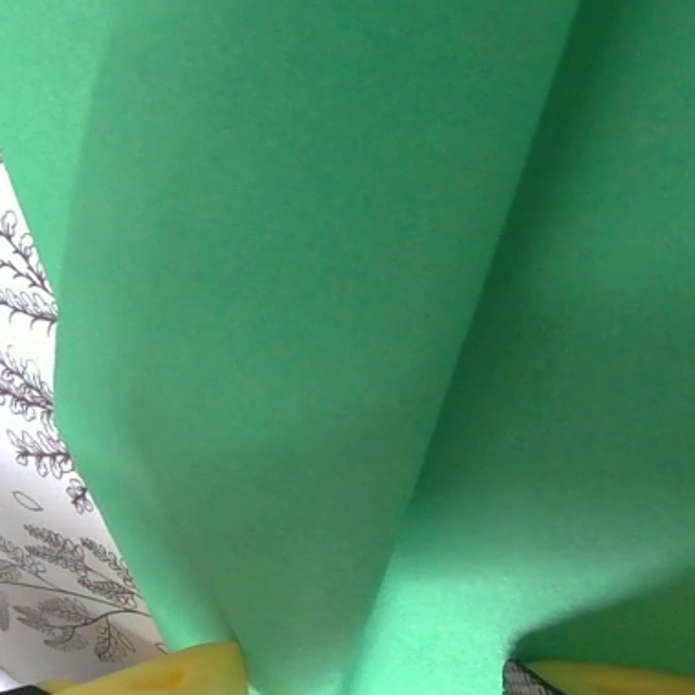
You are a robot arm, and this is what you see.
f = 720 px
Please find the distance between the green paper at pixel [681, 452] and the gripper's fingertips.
50mm
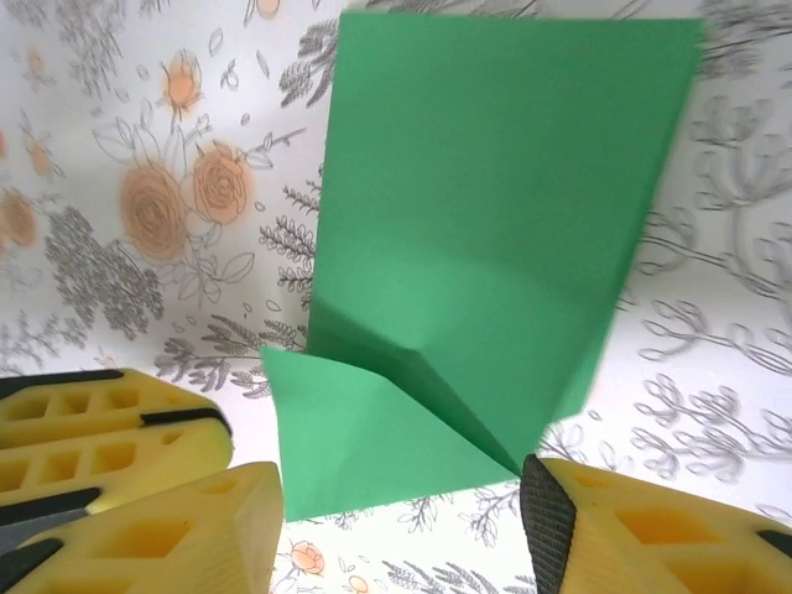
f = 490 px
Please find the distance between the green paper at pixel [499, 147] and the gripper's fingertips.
88mm
